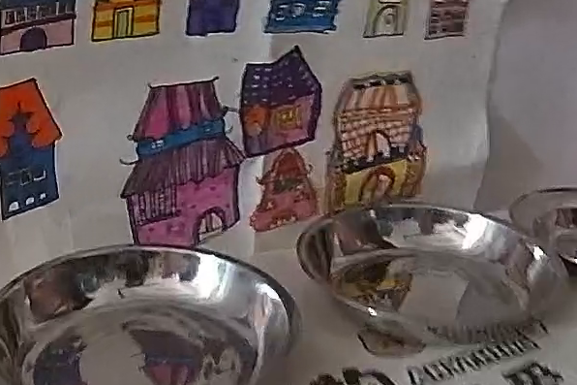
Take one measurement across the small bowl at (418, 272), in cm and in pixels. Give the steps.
True span: about 16.7 cm
Edges: (298, 254), (563, 294)
Span in pixels = sqrt((563 - 298)^2 + (294 - 254)^2) = 268 px
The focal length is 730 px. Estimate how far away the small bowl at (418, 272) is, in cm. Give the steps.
Distance from the camera = focal length * true span / span in pixels = 730 * 16.7 / 268 = 45.5 cm
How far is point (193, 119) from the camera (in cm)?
42.6
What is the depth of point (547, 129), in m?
0.590
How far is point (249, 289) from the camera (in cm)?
39.5
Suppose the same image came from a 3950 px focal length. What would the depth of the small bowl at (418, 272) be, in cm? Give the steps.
Distance from the camera = focal length * true span / span in pixels = 3950 * 16.7 / 268 = 246.1 cm
